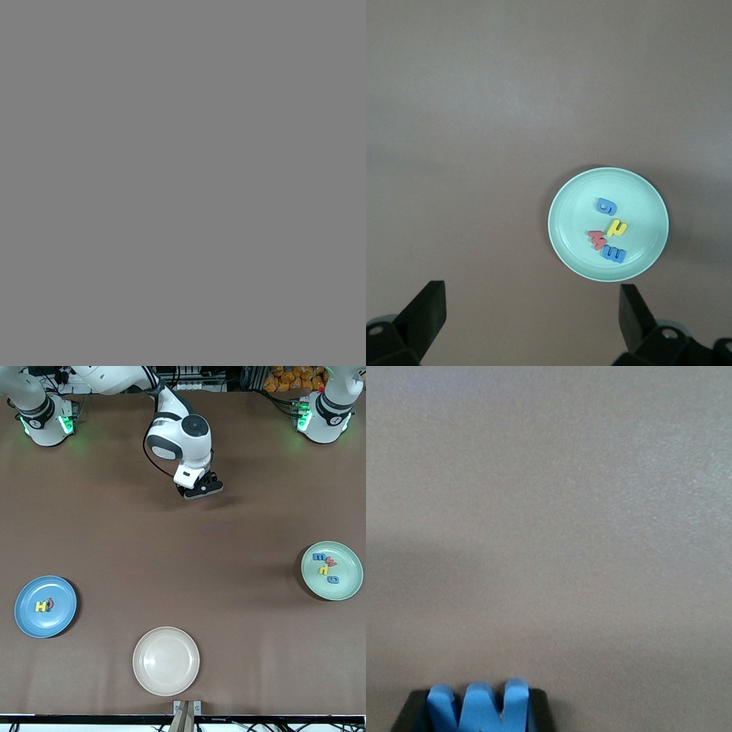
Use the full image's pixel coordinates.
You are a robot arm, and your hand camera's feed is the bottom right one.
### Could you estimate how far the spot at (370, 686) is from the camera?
5.9 inches.

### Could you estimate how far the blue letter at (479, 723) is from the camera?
5.7 inches.

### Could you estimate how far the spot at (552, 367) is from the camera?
5.8 inches.

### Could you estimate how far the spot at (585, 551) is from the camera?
6.0 inches.

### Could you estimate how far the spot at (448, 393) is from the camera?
5.7 inches.

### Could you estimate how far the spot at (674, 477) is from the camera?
6.1 inches.

